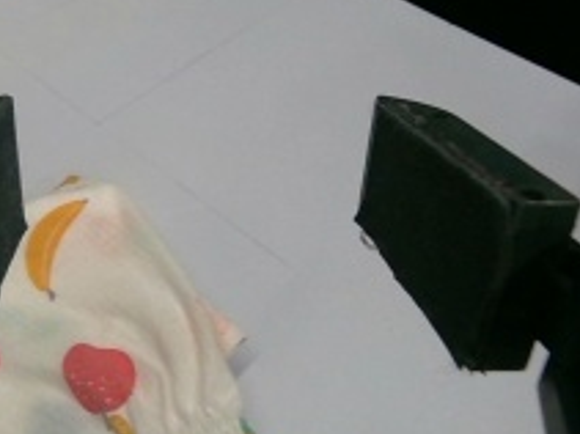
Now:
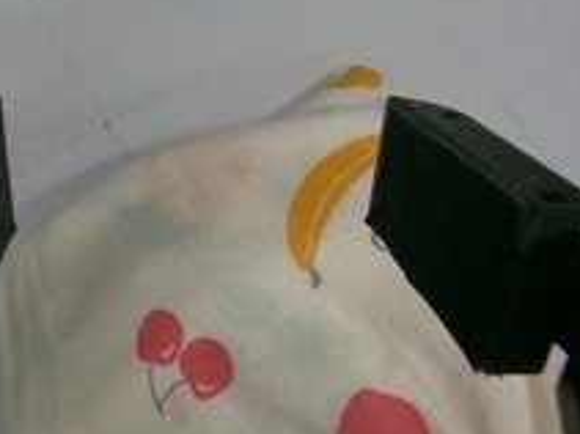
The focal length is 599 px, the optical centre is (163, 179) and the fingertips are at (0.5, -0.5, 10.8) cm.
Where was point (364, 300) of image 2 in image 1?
[85, 300]
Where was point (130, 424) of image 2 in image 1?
out of view
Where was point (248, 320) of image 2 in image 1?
[5, 325]
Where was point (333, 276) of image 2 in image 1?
[63, 291]
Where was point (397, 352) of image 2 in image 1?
[108, 323]
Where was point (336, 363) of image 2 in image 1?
[67, 337]
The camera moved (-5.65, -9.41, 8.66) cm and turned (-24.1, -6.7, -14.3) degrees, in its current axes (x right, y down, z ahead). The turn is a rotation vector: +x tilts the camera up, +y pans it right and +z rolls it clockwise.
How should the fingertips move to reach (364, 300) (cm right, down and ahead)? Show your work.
Same point in image 1: (85, 300)
Lens distortion: small
Without the rotation = (85, 300) rotated by (24.1, 6.7, 14.3) degrees = (160, 32)
Disparity in y = 32 - 300 = -268 px
Pixels from centre = 32 - 179 = -147 px
Depth = (focal length · move down - pixels from centre · move ahead) / disparity = (599 · (-9.41) - (-147) · 8.66) / (-268) = (-5636.59 - (-1273.02)) / (-268) = -4363.57 / (-268) = 16.3 cm
Right of the camera = (x - centre x) · depth / focal length = (364 - 163) · 16.3 / 599 = 5.5 cm
Down from the camera = (y - centre y) · depth / focal length = (300 - 179) · 16.3 / 599 = 3.3 cm
Offset = (right, down, depth) - fingertips = (5.5, 3.3, 16.3) - (0.5, -0.5, 10.8) = (5.0, 3.8, 5.5) cm
If I closed now, would that point be between the fingertips? no
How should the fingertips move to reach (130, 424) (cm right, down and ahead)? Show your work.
Same point in image 1: out of view, so can't triangulate
Depth by eye ≈ 13.7 cm
Right of the camera = (x - centre x) · depth / focal length = (130 - 163) · 13.7 / 599 = -0.8 cm
Down from the camera = (y - centre y) · depth / focal length = (424 - 179) · 13.7 / 599 = 5.6 cm
Offset = (right, down, depth) - fingertips = (-0.8, 5.6, 13.7) - (0.5, -0.5, 10.8) = (-1.3, 6.1, 2.9) cm
If I closed now, would that point be between the fingertips? no
